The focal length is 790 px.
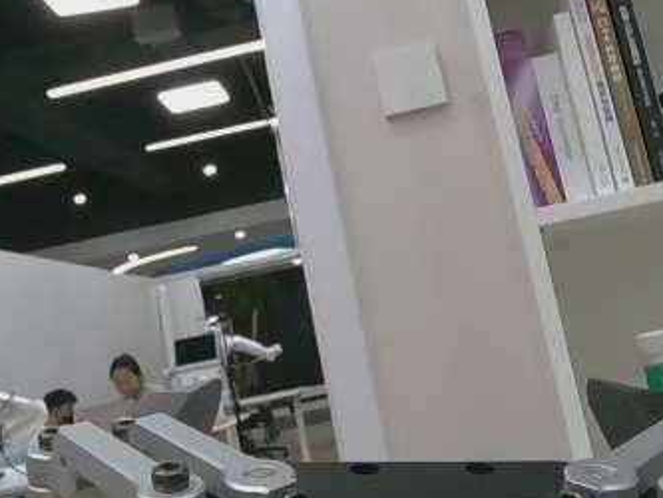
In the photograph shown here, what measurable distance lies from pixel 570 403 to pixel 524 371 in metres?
0.238

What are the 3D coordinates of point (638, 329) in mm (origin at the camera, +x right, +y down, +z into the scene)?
(382, 100, 964)

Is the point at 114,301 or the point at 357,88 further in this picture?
the point at 114,301

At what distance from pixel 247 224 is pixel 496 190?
5.622m

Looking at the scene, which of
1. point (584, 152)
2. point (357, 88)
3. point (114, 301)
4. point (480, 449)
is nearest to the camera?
point (584, 152)

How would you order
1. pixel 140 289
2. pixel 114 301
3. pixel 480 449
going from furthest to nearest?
pixel 140 289
pixel 114 301
pixel 480 449

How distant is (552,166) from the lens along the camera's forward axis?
818 millimetres

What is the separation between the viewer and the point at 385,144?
1.034 metres

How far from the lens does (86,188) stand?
6.834m

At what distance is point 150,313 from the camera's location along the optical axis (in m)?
6.880

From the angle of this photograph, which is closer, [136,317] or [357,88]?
[357,88]

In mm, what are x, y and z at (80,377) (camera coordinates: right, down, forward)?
(-1794, 914, 5718)

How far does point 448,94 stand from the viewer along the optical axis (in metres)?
1.027

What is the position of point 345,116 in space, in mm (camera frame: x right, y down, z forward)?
(18, -178, 1045)

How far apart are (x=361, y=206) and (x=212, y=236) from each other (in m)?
5.638

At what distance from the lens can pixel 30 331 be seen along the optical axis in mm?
5396

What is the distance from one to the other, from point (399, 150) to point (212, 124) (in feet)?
19.116

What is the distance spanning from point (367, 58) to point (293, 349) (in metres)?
4.083

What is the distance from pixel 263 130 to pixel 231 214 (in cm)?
75.3

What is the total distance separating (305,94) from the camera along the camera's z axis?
1.045 meters

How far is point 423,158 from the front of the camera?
1.026m

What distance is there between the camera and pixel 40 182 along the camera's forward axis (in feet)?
22.590

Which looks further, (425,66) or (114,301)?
(114,301)
